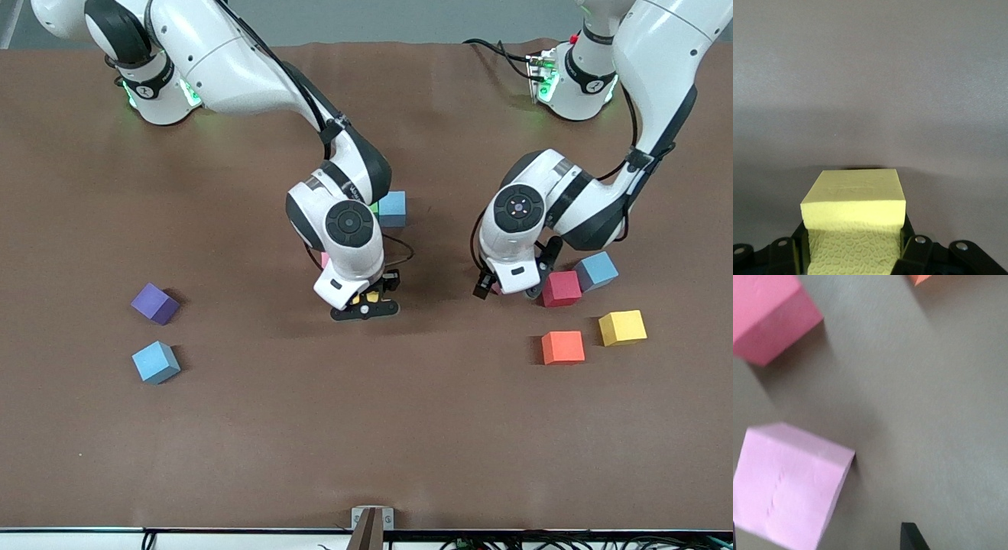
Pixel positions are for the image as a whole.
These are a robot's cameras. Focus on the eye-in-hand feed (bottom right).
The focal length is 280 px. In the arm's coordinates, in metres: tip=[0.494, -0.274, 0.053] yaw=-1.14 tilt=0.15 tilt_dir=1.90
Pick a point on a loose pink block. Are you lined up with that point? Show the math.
Loose pink block: at (788, 487)
Spot straight below the gripper: (817, 537)
Error right in the image ~ -0.017 m
Error up in the image ~ 0.030 m
Image right, in the arm's axes = (cos(yaw), sin(yaw)) = (cos(-1.14), sin(-1.14)) = (0.418, -0.909)
Image up, in the arm's axes = (-sin(yaw), cos(yaw)) = (0.909, 0.418)
Move = error right * image right + error up * image up = -0.017 * (0.418, -0.909) + 0.030 * (0.909, 0.418) = (0.020, 0.028) m
Goal = tip + move = (0.494, -0.274) + (0.020, 0.028) = (0.514, -0.246) m
Distance to move = sqrt(0.020**2 + 0.028**2) = 0.034 m
Lined up (within 0.02 m)? 0.034 >= 0.02, so no
